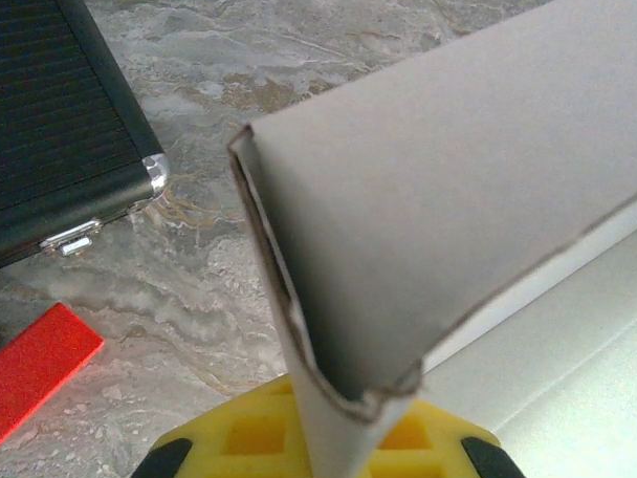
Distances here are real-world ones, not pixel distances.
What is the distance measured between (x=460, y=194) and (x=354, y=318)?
0.02 metres

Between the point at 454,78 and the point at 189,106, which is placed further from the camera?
the point at 189,106

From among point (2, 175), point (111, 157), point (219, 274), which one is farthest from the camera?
point (219, 274)

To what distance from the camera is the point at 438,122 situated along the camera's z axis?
60 millimetres

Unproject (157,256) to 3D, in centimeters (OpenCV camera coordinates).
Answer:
(-9.7, 1.0, 24.7)

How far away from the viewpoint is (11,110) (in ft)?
0.54

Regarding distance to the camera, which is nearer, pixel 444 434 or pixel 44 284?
pixel 444 434

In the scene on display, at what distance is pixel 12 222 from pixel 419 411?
169 millimetres

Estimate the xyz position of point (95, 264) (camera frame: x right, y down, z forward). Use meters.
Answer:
(-0.125, 0.014, 0.229)

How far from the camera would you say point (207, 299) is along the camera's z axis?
0.851 ft

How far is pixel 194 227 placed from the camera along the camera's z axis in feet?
0.86

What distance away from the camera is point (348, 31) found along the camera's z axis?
354 mm

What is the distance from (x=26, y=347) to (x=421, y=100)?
203 mm

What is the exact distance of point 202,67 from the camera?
0.28m

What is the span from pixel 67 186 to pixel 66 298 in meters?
0.08

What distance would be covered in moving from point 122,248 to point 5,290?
0.192 ft

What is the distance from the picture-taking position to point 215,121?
0.28m

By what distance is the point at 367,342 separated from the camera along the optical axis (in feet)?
0.15

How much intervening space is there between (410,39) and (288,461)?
414 mm

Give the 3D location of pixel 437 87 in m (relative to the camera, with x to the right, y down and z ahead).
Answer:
(0.019, -0.024, 0.064)

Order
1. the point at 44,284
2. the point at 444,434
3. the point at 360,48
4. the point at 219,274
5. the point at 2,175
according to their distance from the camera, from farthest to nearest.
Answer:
the point at 360,48 → the point at 219,274 → the point at 44,284 → the point at 2,175 → the point at 444,434

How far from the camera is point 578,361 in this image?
0.15 m

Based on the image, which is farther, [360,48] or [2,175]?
[360,48]
